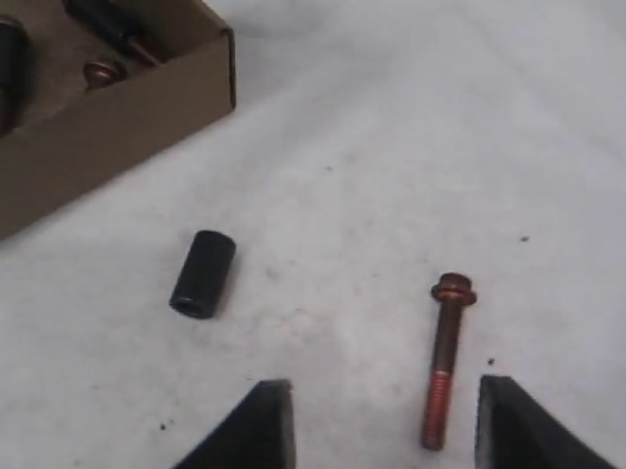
How wide does the hand have to open to take the loose sleeve? Roughly is fine.
0.02 m
Give me the longest visible dimension of the loose sleeve. Roughly is fine.
0.04 m
Depth estimate for the loose bolt, please. Roughly is fine.
0.25 m
